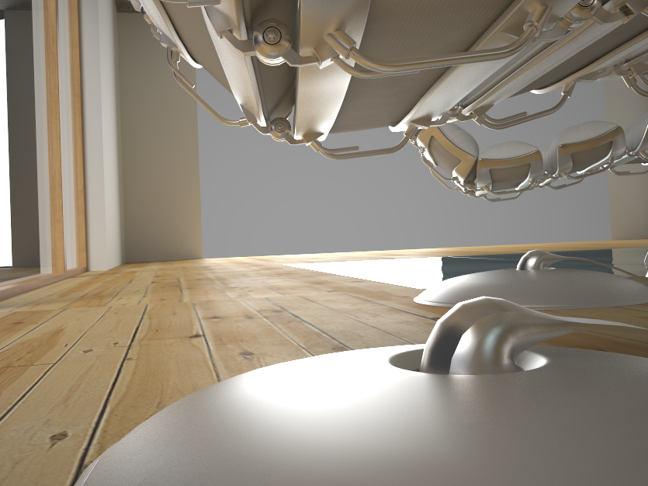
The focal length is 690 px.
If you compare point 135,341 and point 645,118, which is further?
point 645,118

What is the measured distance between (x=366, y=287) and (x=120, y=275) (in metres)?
2.04

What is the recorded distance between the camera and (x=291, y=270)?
11.4 feet

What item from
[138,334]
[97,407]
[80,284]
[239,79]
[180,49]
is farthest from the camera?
[80,284]

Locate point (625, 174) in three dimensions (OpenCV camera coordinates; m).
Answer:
(0.75, -0.17, 1.74)

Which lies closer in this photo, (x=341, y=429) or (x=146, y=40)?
(x=341, y=429)

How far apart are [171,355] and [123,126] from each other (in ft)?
19.9

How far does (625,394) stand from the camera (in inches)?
16.1

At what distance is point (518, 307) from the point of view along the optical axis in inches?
19.2

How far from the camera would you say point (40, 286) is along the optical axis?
9.49 feet

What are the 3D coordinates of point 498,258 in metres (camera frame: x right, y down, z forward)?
(1.01, 0.09, 4.01)

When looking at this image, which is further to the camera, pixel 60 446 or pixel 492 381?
pixel 60 446

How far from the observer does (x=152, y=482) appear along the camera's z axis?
0.38 metres

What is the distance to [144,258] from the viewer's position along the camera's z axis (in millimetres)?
6690

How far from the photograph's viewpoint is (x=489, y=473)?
320 millimetres

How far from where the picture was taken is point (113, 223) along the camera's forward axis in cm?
528

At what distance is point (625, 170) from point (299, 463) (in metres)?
8.32

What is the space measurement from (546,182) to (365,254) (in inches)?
176

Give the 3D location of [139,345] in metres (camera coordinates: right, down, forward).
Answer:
(-0.29, 0.16, 1.08)

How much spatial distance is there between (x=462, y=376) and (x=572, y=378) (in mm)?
68

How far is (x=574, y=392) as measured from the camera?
1.34 ft

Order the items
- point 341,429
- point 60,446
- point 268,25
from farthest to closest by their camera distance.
point 60,446 → point 341,429 → point 268,25

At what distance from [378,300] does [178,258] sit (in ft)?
17.4
